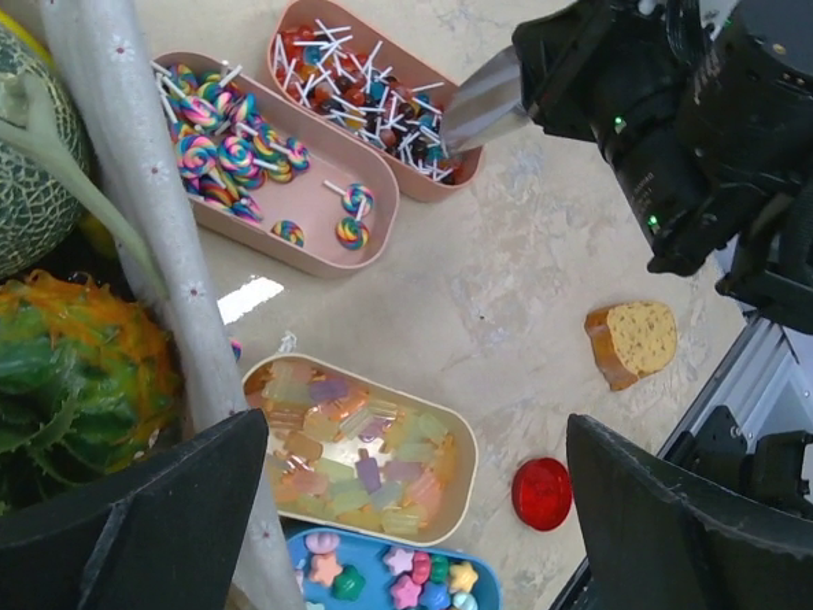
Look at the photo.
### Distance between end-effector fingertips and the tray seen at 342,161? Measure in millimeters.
324 mm

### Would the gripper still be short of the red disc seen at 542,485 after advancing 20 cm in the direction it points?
no

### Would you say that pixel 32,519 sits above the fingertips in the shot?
no

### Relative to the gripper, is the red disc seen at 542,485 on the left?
no

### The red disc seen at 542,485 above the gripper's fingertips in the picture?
no

